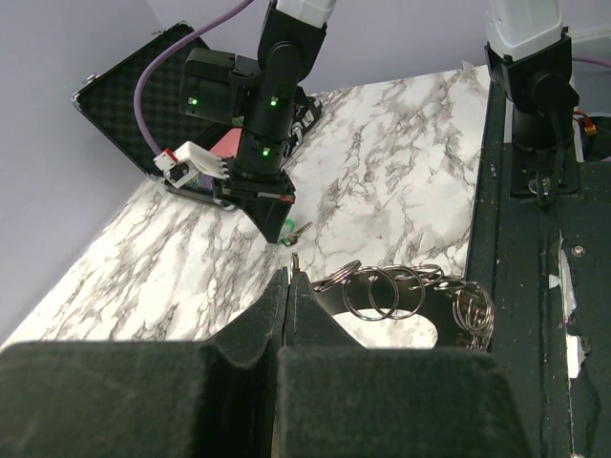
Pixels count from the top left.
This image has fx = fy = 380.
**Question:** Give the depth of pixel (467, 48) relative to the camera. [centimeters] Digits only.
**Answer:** 70.5

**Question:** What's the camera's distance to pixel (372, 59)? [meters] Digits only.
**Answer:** 0.779

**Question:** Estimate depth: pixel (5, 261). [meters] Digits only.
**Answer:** 0.644

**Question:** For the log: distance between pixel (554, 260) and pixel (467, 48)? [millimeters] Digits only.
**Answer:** 505

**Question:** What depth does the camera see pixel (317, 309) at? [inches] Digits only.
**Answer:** 4.0

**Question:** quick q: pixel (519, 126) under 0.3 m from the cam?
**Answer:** Nope

